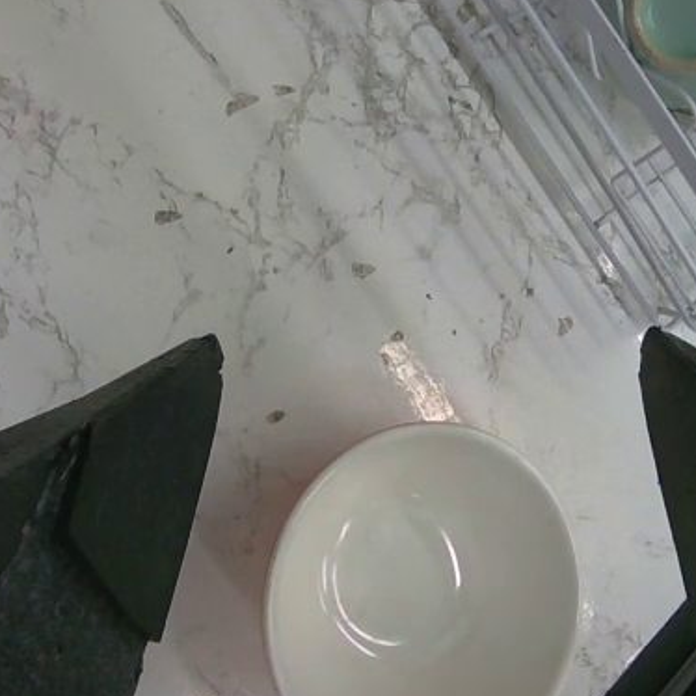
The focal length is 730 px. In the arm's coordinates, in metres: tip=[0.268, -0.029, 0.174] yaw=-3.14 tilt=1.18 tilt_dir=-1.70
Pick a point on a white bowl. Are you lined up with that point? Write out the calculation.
White bowl: pixel (423, 574)
Going straight down, the gripper lands at: (307, 411)
Error right in the picture: about 0.052 m
Error up in the picture: about -0.066 m
Picture right, in the arm's axes = (cos(yaw), sin(yaw)) = (cos(-3.14), sin(-3.14)) = (-1.000, -0.002)
Picture up, in the arm's axes = (-sin(yaw), cos(yaw)) = (0.002, -1.000)
Move = error right * picture right + error up * picture up = 0.052 * (-1.000, -0.002) + (-0.066) * (0.002, -1.000) = (-0.052, 0.066) m
Goal = tip + move = (0.268, -0.029) + (-0.052, 0.066) = (0.216, 0.037) m
Distance to move = sqrt((-0.052)^2 + 0.066^2) = 0.084 m
Lined up (within 0.02 m)? 0.084 >= 0.02, so no
